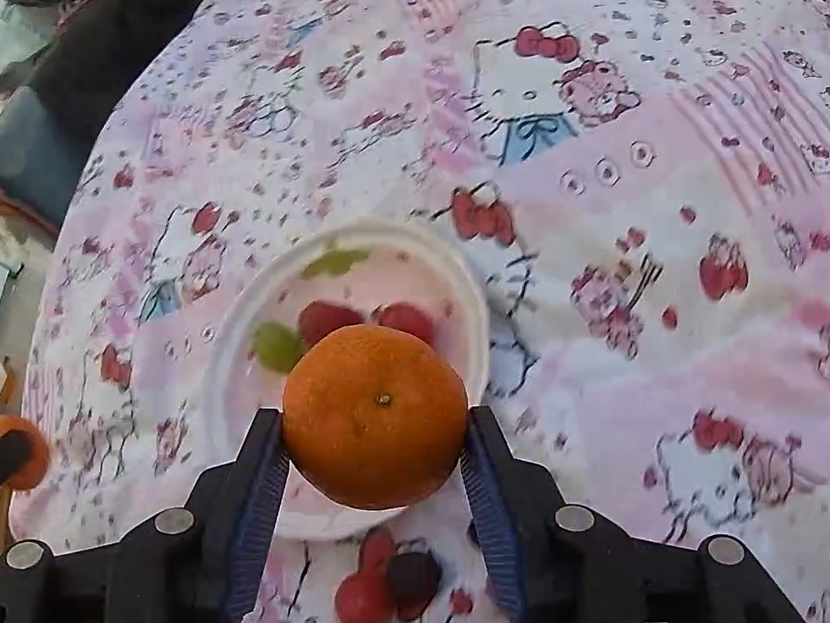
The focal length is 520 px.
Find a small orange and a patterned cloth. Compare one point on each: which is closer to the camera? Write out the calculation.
Small orange: at (374, 408), depth ≈ 10.5 cm
Patterned cloth: at (731, 107), depth ≈ 22.5 cm
Depths: 10.5 < 22.5
Closer to the camera: small orange
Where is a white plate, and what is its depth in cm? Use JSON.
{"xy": [411, 267], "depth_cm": 31.6}
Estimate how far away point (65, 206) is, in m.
0.583
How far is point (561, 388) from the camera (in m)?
0.236
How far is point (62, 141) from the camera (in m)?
0.597
